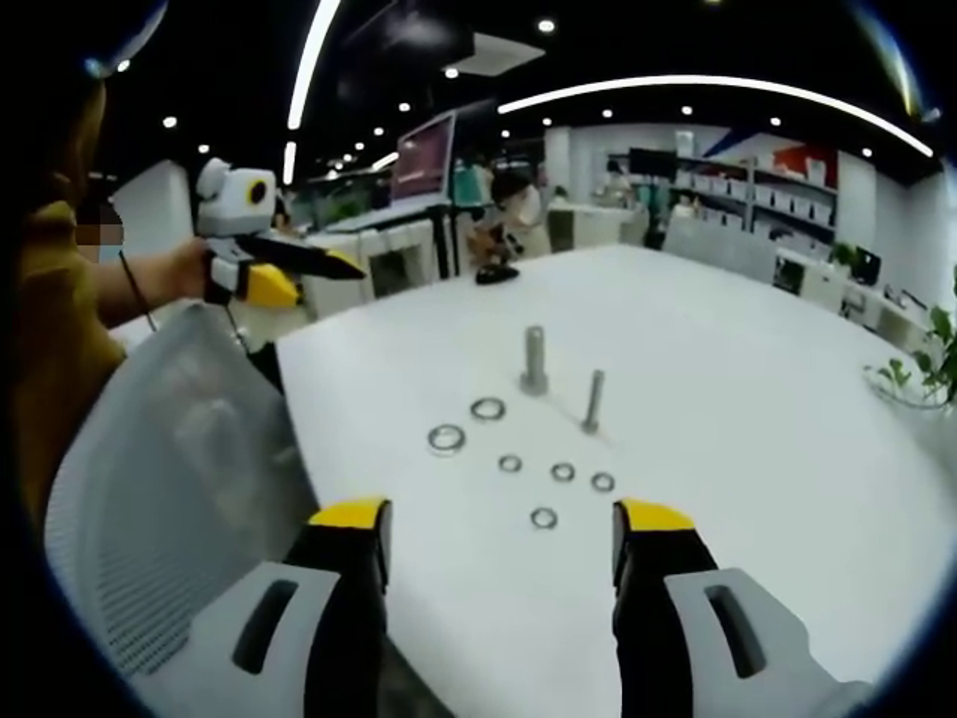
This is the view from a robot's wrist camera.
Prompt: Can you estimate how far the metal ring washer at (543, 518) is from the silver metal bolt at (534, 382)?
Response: A straight line from the silver metal bolt at (534, 382) to the metal ring washer at (543, 518) would be 14.9 cm long.

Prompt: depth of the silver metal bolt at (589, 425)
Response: The depth of the silver metal bolt at (589, 425) is 26.5 cm.

